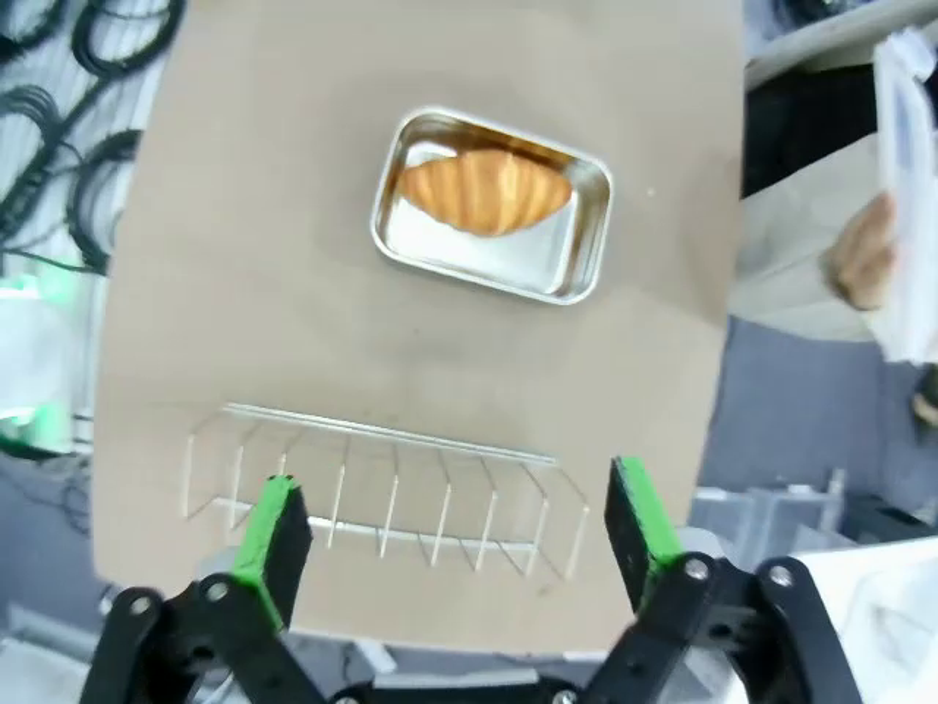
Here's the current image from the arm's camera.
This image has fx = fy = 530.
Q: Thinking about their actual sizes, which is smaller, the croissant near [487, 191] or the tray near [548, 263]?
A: the croissant
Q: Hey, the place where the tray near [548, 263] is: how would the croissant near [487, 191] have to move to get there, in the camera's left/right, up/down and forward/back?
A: 0.057 m to the right, 0.048 m down, 0.060 m forward
